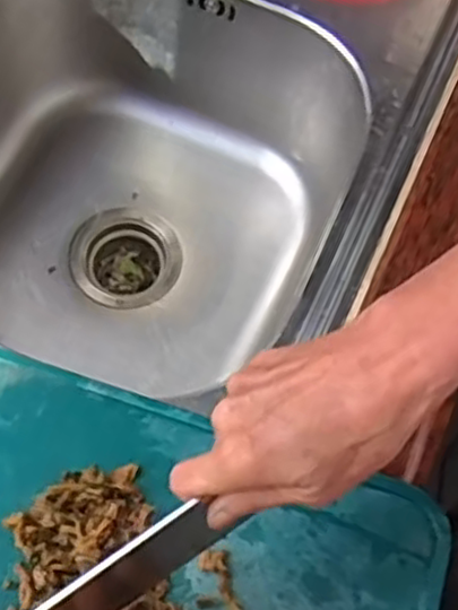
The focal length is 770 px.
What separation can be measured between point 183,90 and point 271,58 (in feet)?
0.381

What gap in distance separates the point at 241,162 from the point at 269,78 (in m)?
0.097

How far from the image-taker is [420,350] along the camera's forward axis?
322 mm

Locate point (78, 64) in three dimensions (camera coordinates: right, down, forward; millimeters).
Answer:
(-152, -241, 769)

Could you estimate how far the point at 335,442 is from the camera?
1.058 feet

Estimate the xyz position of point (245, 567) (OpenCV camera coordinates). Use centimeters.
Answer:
(0.9, 15.2, 44.7)

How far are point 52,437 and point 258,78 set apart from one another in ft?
1.397

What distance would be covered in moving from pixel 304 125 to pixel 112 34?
20.9 centimetres

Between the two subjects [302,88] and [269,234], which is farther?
[269,234]

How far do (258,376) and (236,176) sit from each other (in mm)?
486

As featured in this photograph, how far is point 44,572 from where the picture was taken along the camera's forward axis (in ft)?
1.388

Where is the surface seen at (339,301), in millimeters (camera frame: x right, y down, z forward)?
(75, -3, 544)

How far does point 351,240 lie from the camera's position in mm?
567

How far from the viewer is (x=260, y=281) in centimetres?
78.0

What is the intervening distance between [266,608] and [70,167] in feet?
1.730

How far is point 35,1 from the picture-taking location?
2.290ft

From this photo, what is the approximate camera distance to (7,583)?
42.7 centimetres

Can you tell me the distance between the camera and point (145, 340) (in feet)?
2.402

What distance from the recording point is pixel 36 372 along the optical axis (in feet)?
1.579
